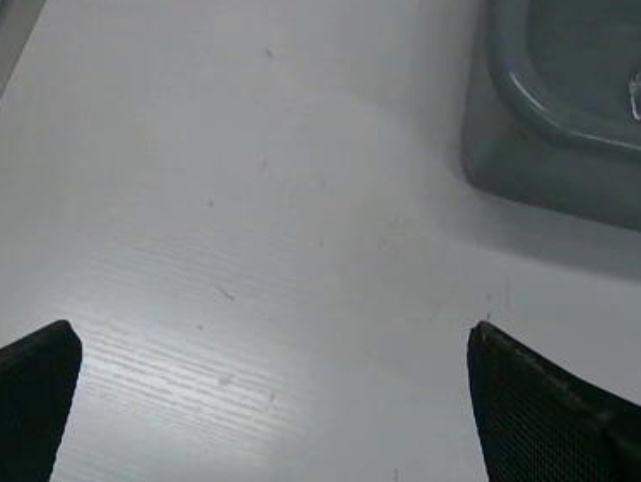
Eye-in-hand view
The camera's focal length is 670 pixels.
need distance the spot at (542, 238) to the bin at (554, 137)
0.152m
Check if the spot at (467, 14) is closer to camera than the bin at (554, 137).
no
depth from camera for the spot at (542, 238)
0.440m or so.
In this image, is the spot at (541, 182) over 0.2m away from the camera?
yes
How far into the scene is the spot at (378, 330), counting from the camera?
Estimated at 0.406m.
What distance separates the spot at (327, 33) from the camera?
I'd say 0.465m.
